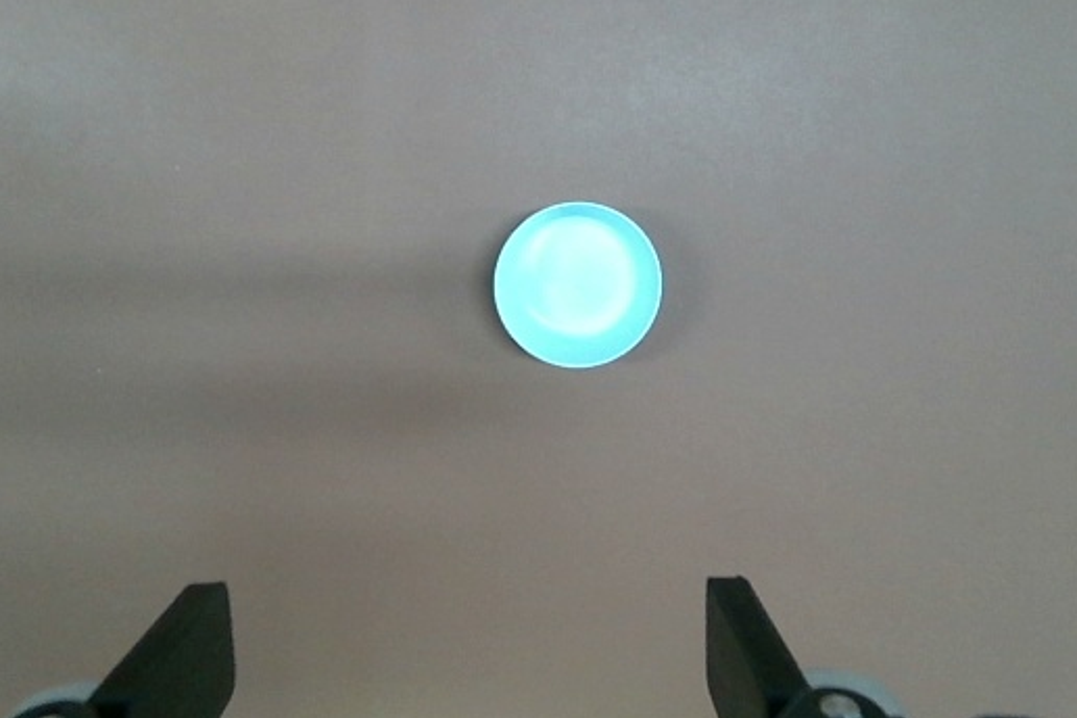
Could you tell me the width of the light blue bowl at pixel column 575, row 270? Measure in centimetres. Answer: Somewhere near 12.3 centimetres.
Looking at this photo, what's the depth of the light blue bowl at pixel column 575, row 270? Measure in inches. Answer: Roughly 24.3 inches.
